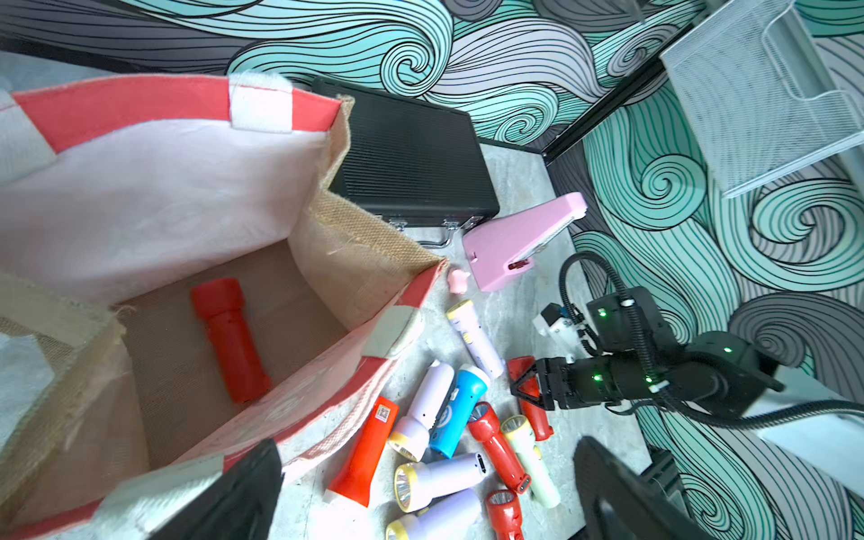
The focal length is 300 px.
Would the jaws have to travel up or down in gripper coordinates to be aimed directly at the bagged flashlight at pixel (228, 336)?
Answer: Down.
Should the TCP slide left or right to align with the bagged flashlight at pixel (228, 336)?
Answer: Left.
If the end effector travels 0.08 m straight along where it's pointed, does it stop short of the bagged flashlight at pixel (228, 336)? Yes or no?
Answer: Yes.
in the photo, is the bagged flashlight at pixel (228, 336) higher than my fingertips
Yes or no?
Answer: Yes.
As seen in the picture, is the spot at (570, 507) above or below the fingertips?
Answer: Below.
